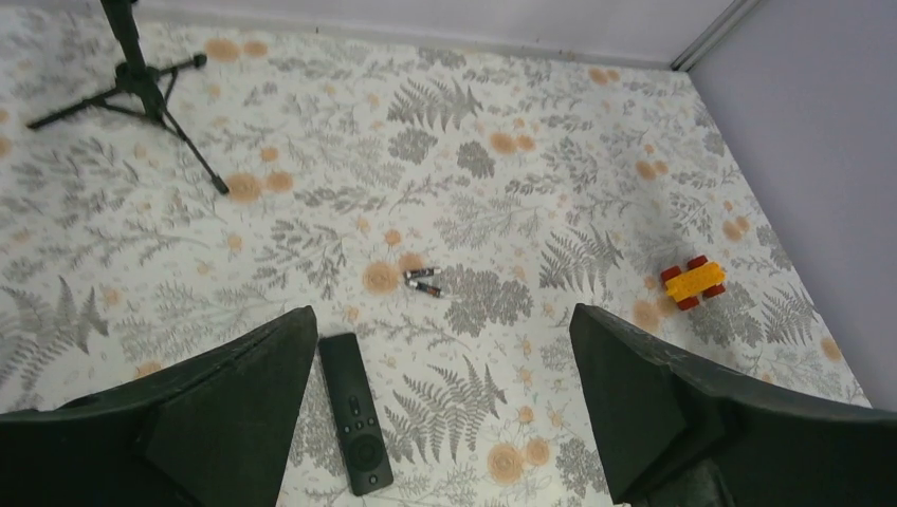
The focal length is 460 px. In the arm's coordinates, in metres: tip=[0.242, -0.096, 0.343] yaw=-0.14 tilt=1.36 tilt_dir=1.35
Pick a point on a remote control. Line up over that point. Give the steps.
Remote control: at (360, 433)
Going straight down, the gripper lands at: (328, 429)
Error right in the picture: about 0.028 m
Error up in the picture: about -0.003 m
Picture right, in the arm's axes = (cos(yaw), sin(yaw)) = (cos(-0.14), sin(-0.14)) = (0.990, -0.140)
Picture up, in the arm's axes = (-sin(yaw), cos(yaw)) = (0.140, 0.990)
Move = error right * picture right + error up * picture up = 0.028 * (0.990, -0.140) + (-0.003) * (0.140, 0.990) = (0.027, -0.007) m
Goal = tip + move = (0.242, -0.096) + (0.027, -0.007) = (0.269, -0.103) m
Distance to move = sqrt(0.027^2 + (-0.007)^2) = 0.028 m
Already lined up (within 0.02 m)? 0.028 >= 0.02, so no
